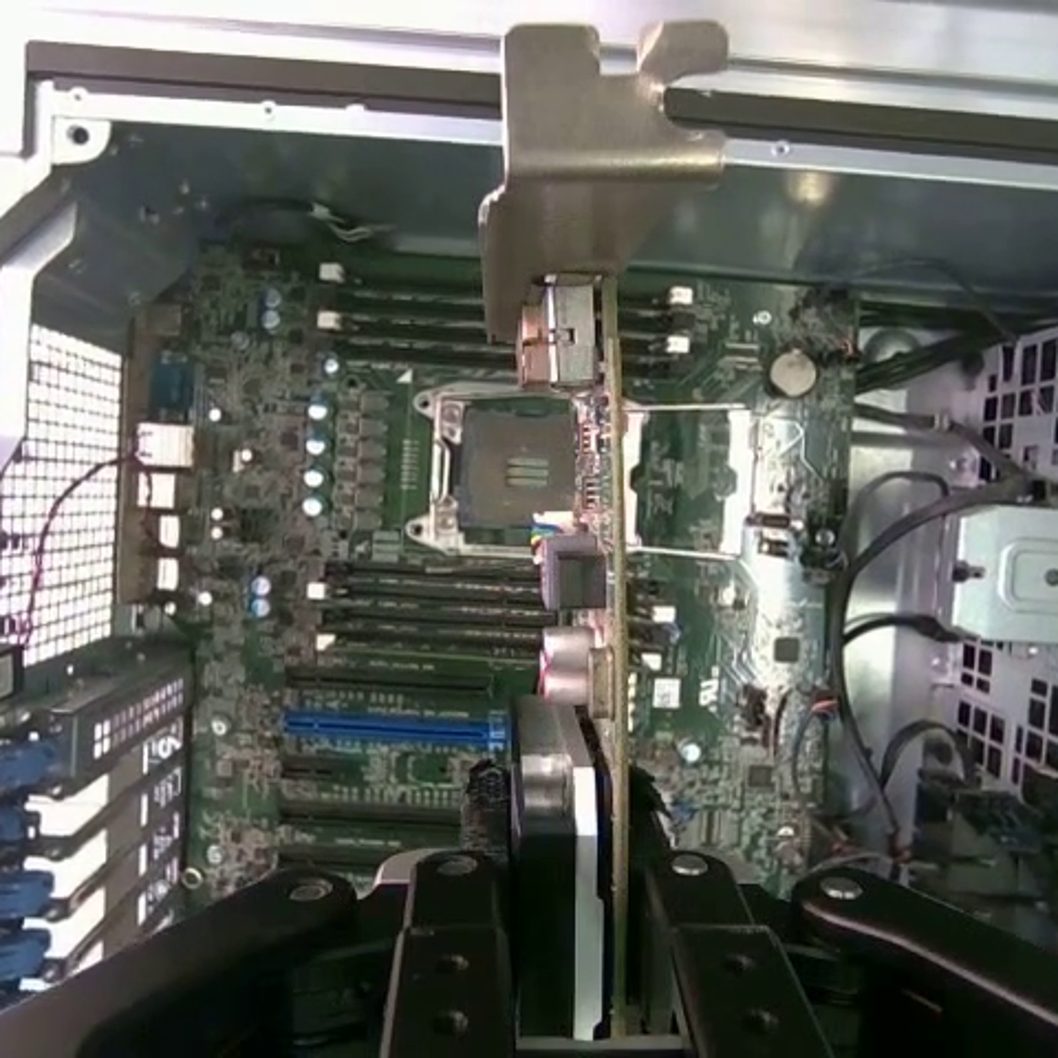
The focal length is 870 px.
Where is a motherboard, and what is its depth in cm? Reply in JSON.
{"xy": [373, 483], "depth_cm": 37.9}
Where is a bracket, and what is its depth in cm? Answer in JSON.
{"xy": [1048, 574], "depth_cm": 30.6}
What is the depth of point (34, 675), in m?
0.285
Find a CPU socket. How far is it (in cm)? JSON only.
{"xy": [505, 441], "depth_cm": 37.9}
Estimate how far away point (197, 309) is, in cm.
37.6
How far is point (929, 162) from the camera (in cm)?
23.3
